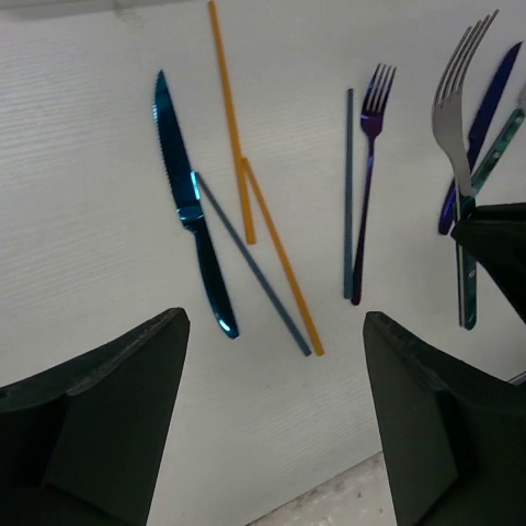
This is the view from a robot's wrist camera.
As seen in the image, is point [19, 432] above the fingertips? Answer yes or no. No.
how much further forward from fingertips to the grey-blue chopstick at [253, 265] That'd be 0.151 m.
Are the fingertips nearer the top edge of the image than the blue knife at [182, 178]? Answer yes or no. No.
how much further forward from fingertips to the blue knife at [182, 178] That'd be 0.183 m.
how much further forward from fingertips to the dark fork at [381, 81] That'd be 0.293 m.
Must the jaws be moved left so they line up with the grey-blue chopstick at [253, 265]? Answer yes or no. Yes
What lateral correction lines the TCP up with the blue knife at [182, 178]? About 0.080 m to the left, I think.
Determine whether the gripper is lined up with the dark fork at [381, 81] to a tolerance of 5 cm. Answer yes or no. No
